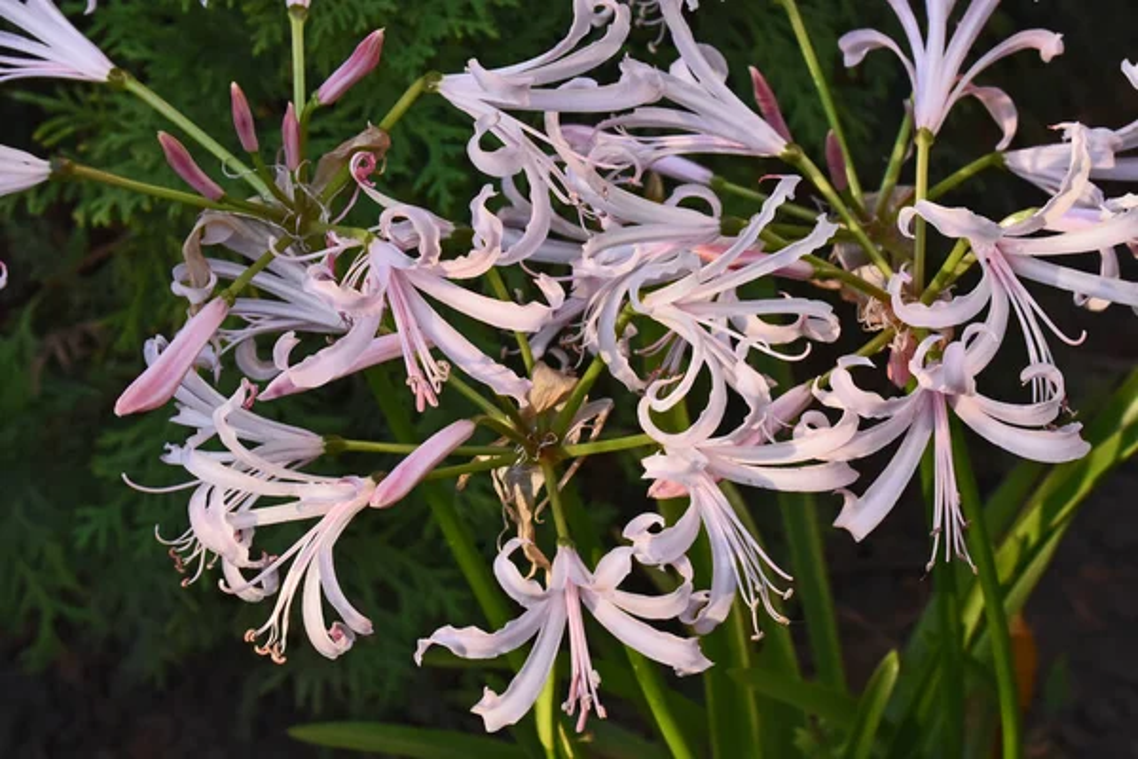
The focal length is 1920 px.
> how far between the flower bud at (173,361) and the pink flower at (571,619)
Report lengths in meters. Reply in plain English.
Taking depth into account, the flower bud at (173,361) and the pink flower at (571,619) are 0.100 m apart.
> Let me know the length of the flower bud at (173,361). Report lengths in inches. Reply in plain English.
From one end to the other, the flower bud at (173,361) is roughly 1.2 in.
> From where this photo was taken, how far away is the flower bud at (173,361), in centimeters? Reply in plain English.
The z-distance from the camera to the flower bud at (173,361) is 39.3 cm.
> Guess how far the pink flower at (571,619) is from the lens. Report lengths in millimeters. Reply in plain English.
The pink flower at (571,619) is at a depth of 413 mm.
